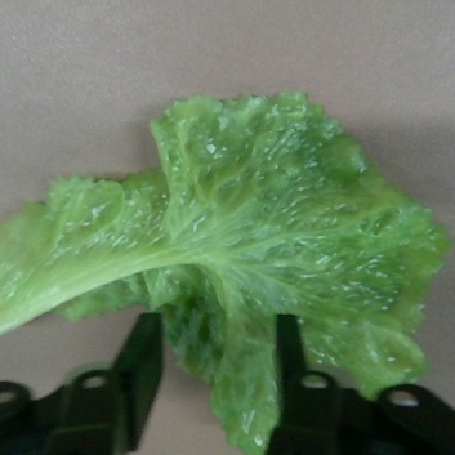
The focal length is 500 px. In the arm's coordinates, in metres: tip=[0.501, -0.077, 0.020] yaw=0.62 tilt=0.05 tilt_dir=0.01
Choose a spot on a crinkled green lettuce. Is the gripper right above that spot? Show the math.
Crinkled green lettuce: pixel (264, 217)
Where the gripper would land: (216, 347)
Error right in the image ≈ 0.018 m
Error up in the image ≈ 0.045 m
Image right, in the arm's axes = (cos(yaw), sin(yaw)) = (cos(0.62), sin(0.62)) = (0.814, 0.581)
Image up, in the arm's axes = (-sin(yaw), cos(yaw)) = (-0.581, 0.814)
Move = error right × image right + error up × image up = 0.018 × (0.814, 0.581) + 0.045 × (-0.581, 0.814) = (-0.011, 0.047) m
Goal = tip + move = (0.501, -0.077) + (-0.011, 0.047) = (0.490, -0.030) m
Length of the move = √((-0.011)² + 0.047²) = 0.048 m
Lined up (within 0.02 m)? 0.048 ≥ 0.02, so no
